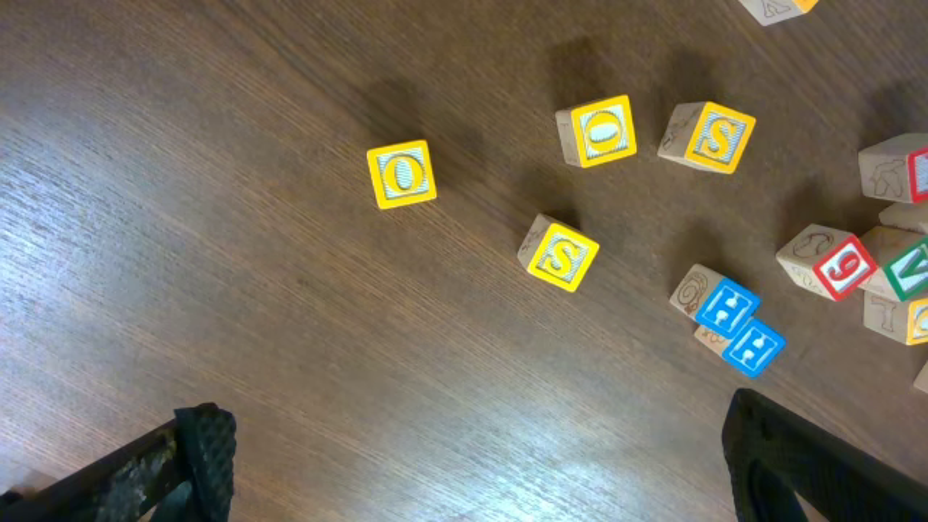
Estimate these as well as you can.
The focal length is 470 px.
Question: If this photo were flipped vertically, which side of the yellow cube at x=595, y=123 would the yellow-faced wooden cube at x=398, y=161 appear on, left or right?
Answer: left

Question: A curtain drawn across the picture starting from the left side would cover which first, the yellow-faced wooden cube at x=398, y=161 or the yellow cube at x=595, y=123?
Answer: the yellow-faced wooden cube

